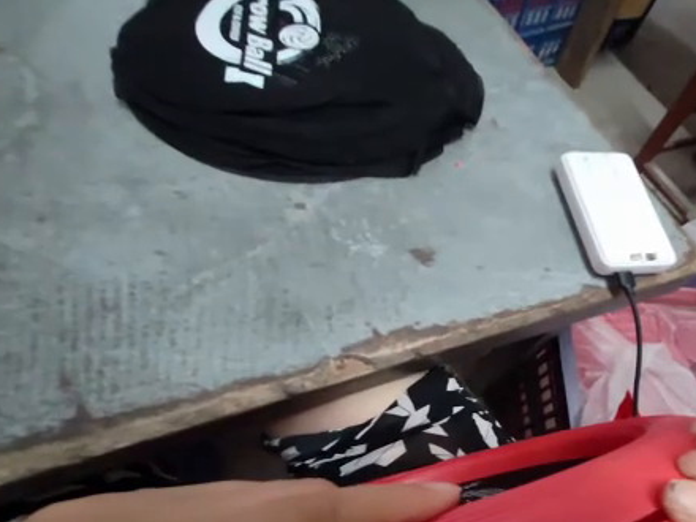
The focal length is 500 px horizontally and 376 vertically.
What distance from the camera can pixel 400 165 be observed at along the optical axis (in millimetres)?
440

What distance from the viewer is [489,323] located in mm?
354

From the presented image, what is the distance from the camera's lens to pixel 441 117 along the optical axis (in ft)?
1.486

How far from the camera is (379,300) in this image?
0.369 m

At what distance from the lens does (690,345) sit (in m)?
0.711

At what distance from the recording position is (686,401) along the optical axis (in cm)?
63.5
